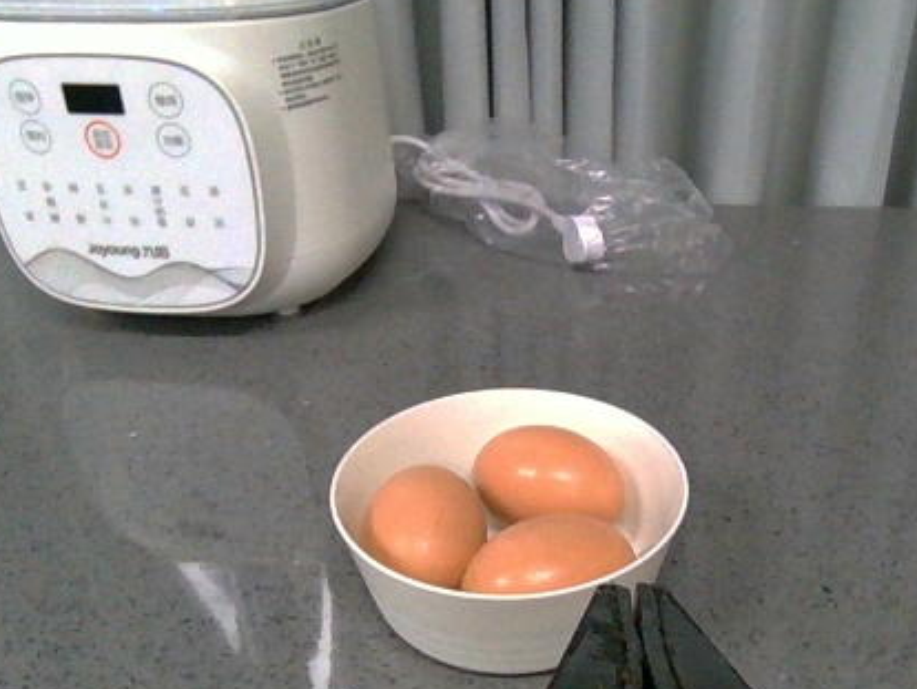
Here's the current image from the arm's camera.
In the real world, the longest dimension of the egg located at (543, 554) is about two inches.
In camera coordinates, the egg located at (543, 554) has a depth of ten inches.
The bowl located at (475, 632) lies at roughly ten inches from the camera.
